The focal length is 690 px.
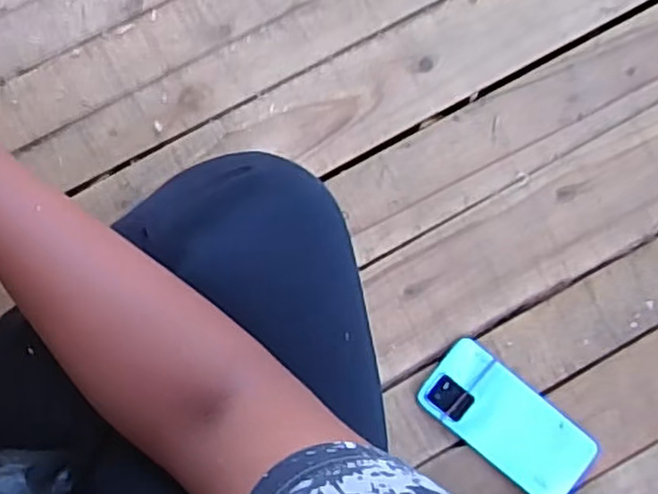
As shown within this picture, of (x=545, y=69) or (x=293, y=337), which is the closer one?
(x=293, y=337)

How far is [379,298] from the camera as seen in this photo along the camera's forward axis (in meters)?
0.633

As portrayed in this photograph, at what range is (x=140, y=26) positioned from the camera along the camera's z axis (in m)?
0.614

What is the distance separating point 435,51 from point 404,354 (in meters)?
0.272

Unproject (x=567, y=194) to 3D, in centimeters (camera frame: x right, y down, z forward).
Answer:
(21.1, -4.0, 71.0)

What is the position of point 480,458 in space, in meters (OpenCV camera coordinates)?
(0.134, 0.193, 0.632)

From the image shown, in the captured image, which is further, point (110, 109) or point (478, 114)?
point (478, 114)

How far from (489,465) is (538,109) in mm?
326

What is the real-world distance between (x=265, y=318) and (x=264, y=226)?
0.058m

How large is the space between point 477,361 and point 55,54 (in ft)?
1.483

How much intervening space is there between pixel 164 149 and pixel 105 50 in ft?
0.315

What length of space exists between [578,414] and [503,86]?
30.7cm

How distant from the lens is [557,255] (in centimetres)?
69.9

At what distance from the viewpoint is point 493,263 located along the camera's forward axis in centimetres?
67.5

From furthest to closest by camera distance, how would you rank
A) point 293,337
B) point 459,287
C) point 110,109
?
1. point 459,287
2. point 110,109
3. point 293,337

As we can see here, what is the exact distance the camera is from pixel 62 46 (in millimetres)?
590

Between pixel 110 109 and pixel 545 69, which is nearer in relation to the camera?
pixel 110 109

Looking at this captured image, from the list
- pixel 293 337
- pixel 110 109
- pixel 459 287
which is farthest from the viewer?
pixel 459 287

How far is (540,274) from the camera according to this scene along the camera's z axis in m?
0.689

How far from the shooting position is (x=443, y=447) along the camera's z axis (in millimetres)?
628

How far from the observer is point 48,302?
1.248 feet

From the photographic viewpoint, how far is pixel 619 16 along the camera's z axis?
75.2cm

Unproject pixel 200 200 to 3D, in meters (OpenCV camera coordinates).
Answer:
(-0.083, -0.028, 0.445)
